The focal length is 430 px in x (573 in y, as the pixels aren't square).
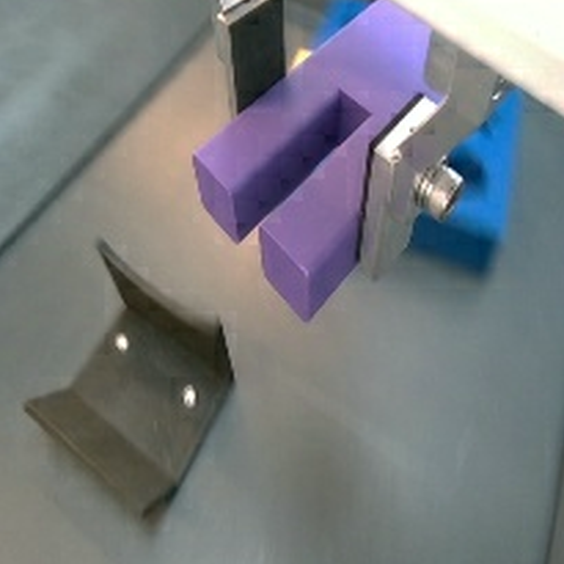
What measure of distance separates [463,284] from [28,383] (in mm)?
397

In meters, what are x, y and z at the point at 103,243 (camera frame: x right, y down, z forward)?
(-0.144, -0.024, 0.350)

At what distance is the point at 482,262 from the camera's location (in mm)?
388

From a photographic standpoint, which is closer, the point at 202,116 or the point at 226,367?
the point at 226,367

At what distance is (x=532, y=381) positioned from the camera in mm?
355

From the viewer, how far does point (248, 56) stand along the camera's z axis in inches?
5.40

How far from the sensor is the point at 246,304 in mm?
403

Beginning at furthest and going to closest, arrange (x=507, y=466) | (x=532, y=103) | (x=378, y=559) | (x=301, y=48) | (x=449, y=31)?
(x=301, y=48)
(x=532, y=103)
(x=507, y=466)
(x=378, y=559)
(x=449, y=31)

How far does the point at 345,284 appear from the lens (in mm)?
406

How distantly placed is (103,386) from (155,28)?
0.364m

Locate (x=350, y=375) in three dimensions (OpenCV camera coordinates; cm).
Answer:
(5.9, 6.0, 36.7)

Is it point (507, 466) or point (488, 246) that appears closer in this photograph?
point (507, 466)

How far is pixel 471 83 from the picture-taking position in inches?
3.34

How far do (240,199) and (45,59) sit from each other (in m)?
0.458

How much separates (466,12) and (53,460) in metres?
0.381

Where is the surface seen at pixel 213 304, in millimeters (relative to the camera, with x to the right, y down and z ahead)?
(-64, 15, 405)

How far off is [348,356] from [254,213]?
0.252 metres

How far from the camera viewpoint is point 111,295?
1.363 feet

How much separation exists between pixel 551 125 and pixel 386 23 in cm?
42.9

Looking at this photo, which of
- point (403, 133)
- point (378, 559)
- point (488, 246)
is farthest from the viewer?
point (488, 246)

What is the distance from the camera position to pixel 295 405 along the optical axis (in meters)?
0.358

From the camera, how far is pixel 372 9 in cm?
16.8

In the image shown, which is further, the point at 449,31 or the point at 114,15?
the point at 114,15
